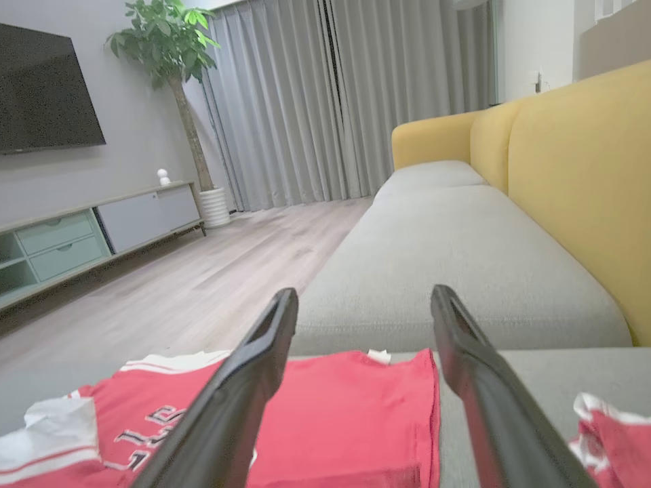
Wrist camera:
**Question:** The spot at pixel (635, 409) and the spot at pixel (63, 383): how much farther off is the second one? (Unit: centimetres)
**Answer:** 23.6

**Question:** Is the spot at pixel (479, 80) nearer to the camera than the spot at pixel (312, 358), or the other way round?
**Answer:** spot at pixel (312, 358)

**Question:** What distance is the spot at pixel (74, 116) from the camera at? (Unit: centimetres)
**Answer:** 244.4

